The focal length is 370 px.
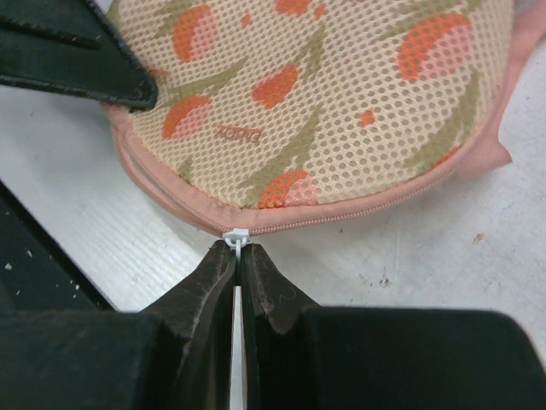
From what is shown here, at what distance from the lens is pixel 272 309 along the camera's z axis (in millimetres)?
80

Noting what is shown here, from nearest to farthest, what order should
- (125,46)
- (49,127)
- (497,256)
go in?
(125,46) → (497,256) → (49,127)

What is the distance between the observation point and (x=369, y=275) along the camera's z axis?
0.628 ft

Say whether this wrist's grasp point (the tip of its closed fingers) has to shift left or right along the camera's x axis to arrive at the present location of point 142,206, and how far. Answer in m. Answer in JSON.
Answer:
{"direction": "left", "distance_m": 0.060}

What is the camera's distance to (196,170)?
153 mm

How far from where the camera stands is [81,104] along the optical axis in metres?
0.222

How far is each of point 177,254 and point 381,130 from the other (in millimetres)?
122

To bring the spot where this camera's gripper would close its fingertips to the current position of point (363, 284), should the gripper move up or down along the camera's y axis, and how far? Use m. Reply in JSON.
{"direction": "down", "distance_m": 0.022}

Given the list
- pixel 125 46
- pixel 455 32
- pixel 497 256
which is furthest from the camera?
pixel 497 256

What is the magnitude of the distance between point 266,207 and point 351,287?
79 millimetres

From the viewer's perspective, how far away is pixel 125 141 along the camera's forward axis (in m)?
0.171

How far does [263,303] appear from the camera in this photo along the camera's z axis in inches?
3.29

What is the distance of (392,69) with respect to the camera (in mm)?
145

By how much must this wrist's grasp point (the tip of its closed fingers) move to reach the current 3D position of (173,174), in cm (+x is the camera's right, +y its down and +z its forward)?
(-2.8, -3.1, 0.7)

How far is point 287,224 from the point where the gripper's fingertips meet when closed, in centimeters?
2.6

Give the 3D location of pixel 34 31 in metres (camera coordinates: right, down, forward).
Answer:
(-0.098, -0.072, 0.144)

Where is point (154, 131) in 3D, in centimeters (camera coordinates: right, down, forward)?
(-5.5, -3.4, 16.9)

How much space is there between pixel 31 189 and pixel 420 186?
21.2cm

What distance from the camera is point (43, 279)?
19.9 cm

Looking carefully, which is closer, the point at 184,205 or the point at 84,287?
the point at 184,205

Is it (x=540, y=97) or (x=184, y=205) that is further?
(x=540, y=97)

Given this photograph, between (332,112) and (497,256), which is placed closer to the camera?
(332,112)

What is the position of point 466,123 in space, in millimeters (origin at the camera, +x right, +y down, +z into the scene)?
(69, -29, 138)

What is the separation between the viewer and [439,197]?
0.198 m

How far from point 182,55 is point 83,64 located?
4.6cm

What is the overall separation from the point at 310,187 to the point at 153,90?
0.095m
